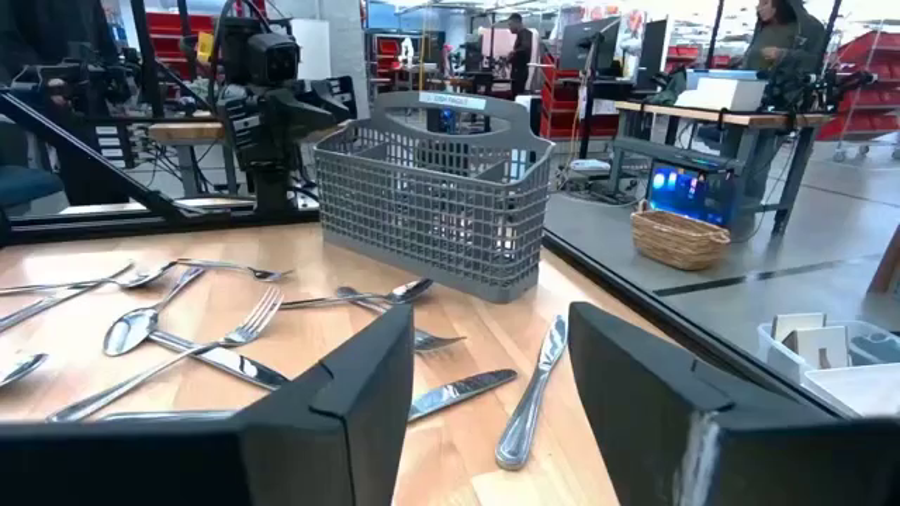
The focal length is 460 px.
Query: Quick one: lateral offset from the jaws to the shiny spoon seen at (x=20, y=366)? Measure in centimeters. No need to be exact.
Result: Left 33 cm
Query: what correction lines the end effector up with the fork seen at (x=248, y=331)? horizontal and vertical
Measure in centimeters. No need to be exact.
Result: Left 18 cm and down 15 cm
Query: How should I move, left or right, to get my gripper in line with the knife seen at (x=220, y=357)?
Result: Left
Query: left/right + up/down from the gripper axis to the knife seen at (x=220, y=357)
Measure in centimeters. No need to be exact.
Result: Left 19 cm and down 15 cm
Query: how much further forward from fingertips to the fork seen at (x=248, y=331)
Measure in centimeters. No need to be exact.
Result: 25 cm
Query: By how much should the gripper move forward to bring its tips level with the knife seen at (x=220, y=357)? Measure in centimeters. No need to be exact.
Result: 21 cm
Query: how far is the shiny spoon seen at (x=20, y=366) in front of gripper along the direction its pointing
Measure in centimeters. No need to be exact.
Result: 19 cm
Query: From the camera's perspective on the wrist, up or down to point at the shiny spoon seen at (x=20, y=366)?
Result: Down
